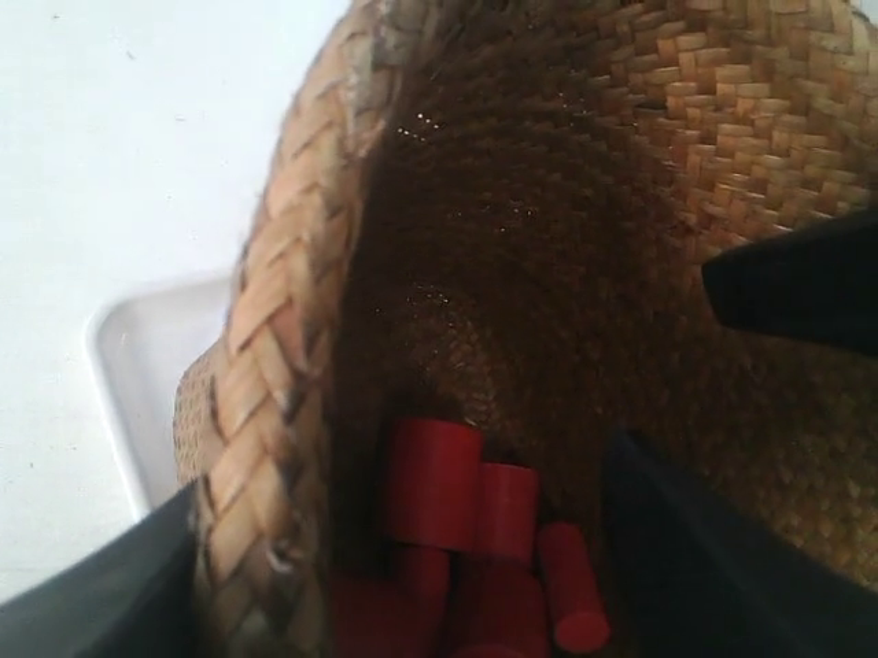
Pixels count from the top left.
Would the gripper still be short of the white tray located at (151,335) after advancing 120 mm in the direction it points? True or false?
True.
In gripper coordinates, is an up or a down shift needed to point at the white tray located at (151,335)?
Down.
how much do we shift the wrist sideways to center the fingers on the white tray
Left by 144 mm.
